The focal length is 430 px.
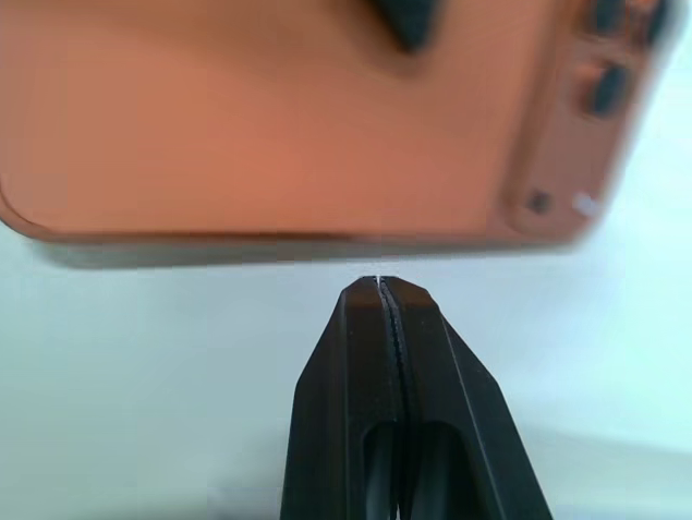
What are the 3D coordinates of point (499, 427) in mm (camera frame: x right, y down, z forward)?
(21, 23, 59)

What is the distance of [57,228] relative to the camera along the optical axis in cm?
8.9

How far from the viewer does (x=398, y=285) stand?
88 millimetres

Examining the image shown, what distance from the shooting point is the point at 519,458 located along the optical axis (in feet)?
0.18

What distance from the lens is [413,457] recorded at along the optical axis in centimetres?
6.1

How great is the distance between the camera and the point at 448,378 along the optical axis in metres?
0.06

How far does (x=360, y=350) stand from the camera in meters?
0.07

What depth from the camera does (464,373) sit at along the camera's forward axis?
0.07 m

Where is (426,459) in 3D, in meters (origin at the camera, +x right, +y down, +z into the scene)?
(0.011, 0.028, 0.060)

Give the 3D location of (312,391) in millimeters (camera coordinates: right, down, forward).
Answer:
(-5, 20, 64)

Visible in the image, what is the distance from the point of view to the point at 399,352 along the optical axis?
0.225ft

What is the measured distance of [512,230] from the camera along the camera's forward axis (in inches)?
5.61
